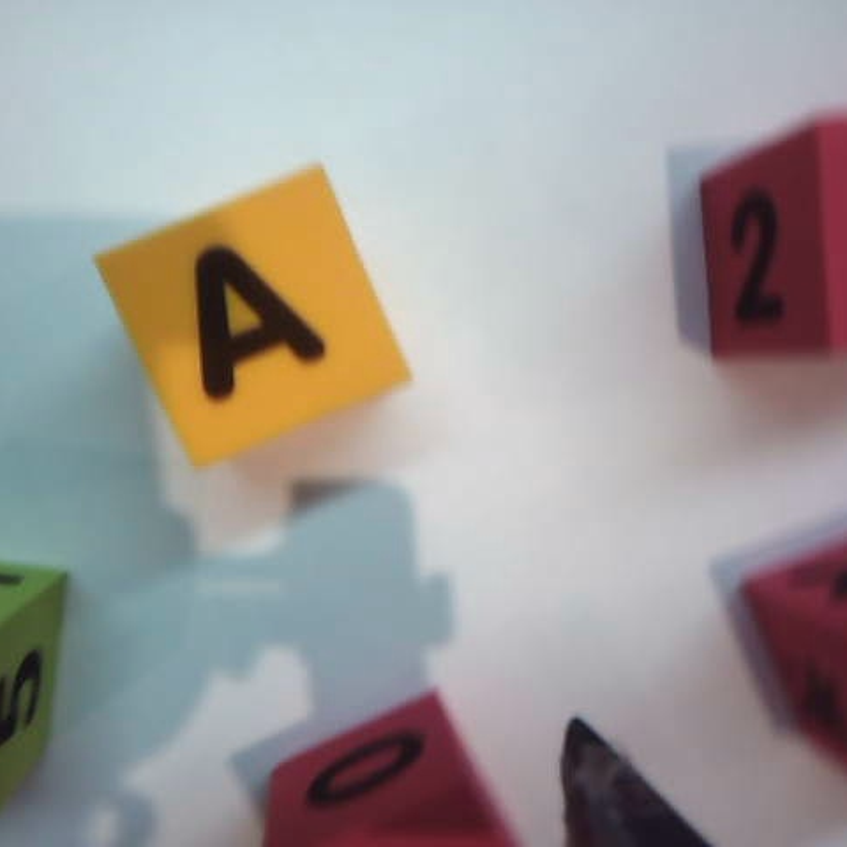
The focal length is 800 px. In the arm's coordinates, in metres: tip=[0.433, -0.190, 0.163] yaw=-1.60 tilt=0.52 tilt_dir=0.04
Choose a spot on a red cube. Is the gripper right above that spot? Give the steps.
Red cube: at (787, 210)
Where the gripper would land: (304, 573)
Error right in the picture: about 0.103 m
Error up in the picture: about 0.088 m
Picture right, in the arm's axes = (cos(yaw), sin(yaw)) = (cos(-1.60), sin(-1.60)) = (-0.029, -1.000)
Picture up, in the arm's axes = (-sin(yaw), cos(yaw)) = (1.000, -0.029)
Move = error right * picture right + error up * picture up = 0.103 * (-0.029, -1.000) + 0.088 * (1.000, -0.029) = (0.085, -0.106) m
New position = tip + move = (0.433, -0.190) + (0.085, -0.106) = (0.518, -0.296) m
Distance to move = sqrt(0.085^2 + (-0.106)^2) = 0.136 m
Lined up (within 0.02 m)? 0.136 >= 0.02, so no
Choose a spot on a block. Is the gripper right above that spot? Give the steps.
Block: at (246, 304)
Where the gripper would land: (304, 573)
Error right in the picture: about -0.011 m
Error up in the picture: about 0.064 m
Picture right, in the arm's axes = (cos(yaw), sin(yaw)) = (cos(-1.60), sin(-1.60)) = (-0.029, -1.000)
Picture up, in the arm's axes = (-sin(yaw), cos(yaw)) = (1.000, -0.029)
Move = error right * picture right + error up * picture up = -0.011 * (-0.029, -1.000) + 0.064 * (1.000, -0.029) = (0.064, 0.009) m
New position = tip + move = (0.433, -0.190) + (0.064, 0.009) = (0.497, -0.181) m
Distance to move = sqrt(0.064^2 + 0.009^2) = 0.065 m
Lined up (within 0.02 m)? 0.065 >= 0.02, so no
